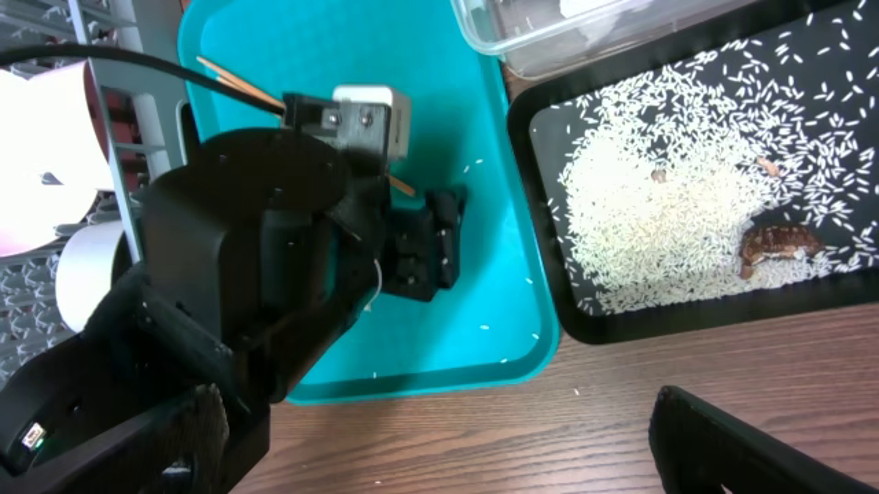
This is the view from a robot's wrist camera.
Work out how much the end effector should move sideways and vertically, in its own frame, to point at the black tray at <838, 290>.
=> 25.3 centimeters to the right, 7.0 centimeters down
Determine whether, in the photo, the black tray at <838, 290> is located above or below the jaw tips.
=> above
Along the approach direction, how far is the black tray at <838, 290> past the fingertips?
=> 17.2 centimeters
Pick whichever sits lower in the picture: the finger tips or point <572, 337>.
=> the finger tips
